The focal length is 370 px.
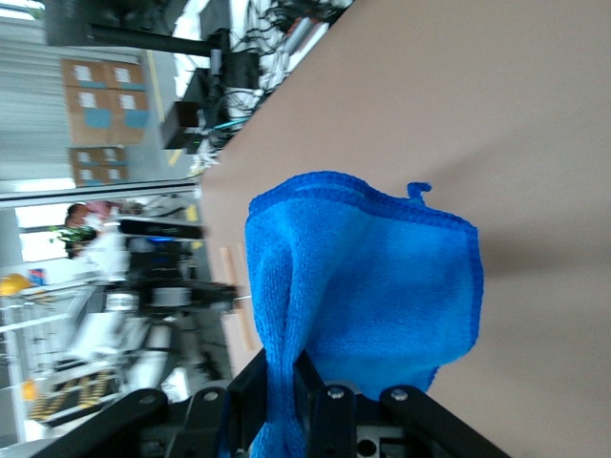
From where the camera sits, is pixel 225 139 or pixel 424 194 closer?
pixel 424 194

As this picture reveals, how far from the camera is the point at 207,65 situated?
1.07 metres

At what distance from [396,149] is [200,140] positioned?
0.79 meters

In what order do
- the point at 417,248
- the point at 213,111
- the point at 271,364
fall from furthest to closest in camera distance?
the point at 213,111, the point at 417,248, the point at 271,364

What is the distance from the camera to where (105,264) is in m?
0.37

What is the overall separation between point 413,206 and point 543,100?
1.015 ft

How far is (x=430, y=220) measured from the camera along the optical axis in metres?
0.17

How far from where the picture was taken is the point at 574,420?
0.40 m

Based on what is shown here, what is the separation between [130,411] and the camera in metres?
0.10

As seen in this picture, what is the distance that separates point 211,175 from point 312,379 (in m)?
1.18

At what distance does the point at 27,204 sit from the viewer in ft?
3.72

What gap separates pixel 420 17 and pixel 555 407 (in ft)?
1.66

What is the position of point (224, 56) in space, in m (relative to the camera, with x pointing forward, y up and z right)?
(0.960, 0.455, -0.217)

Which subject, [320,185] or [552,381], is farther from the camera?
[552,381]

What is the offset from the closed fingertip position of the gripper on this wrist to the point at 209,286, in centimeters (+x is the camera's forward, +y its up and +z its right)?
(25.6, -0.4, -10.1)

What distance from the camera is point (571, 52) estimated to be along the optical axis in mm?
353

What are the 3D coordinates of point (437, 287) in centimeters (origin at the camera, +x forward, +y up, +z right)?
(16.4, -2.5, 5.8)

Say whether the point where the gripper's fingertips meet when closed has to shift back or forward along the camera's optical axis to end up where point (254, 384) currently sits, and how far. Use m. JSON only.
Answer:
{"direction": "back", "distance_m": 0.037}

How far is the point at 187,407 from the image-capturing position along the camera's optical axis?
109 mm

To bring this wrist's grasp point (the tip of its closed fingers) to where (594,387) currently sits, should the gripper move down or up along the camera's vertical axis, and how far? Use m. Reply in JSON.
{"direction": "down", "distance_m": 0.103}

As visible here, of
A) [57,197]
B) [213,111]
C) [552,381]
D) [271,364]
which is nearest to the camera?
[271,364]

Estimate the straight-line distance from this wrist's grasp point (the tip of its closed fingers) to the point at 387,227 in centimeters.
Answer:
7.7

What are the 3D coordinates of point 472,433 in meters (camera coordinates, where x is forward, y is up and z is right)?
(0.092, -0.051, 0.041)

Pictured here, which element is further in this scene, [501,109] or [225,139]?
[225,139]

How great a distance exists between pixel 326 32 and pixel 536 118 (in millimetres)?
407

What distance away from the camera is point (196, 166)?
4.300ft

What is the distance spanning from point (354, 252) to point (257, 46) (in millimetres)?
836
